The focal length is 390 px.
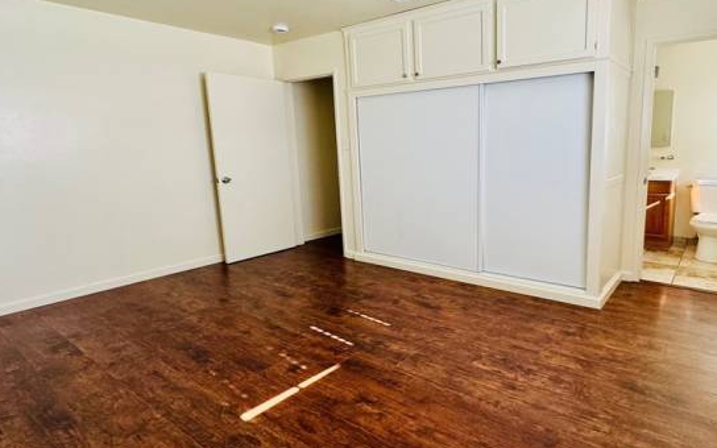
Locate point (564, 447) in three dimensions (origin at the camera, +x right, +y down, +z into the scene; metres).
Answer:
(0.85, 0.90, 1.51)

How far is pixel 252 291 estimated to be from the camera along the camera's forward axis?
3595 millimetres

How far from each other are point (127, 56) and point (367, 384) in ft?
11.6

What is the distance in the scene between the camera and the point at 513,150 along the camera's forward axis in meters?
2.83

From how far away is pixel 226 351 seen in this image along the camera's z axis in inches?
103

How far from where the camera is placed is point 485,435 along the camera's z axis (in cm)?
164

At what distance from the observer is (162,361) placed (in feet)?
8.46

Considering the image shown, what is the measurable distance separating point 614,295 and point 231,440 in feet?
8.84

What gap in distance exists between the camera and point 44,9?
339 centimetres

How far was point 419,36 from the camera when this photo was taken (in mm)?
3163

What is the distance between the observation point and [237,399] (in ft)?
6.96

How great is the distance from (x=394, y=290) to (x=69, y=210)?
2782 mm

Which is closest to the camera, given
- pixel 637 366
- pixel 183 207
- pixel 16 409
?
pixel 637 366

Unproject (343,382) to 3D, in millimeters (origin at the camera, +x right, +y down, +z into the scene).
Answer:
(-44, 820, 2142)

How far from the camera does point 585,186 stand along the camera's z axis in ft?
8.21

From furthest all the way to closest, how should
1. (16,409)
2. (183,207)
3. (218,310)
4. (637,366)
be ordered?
(183,207), (218,310), (16,409), (637,366)

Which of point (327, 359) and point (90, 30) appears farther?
point (90, 30)

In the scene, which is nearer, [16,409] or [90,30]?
[16,409]

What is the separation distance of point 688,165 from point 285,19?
14.6 feet

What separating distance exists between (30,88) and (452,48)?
3.32 metres

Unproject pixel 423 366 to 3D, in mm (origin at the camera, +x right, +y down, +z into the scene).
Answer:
(391, 785, 2181)

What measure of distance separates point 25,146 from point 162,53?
132 cm

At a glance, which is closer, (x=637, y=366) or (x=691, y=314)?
(x=637, y=366)
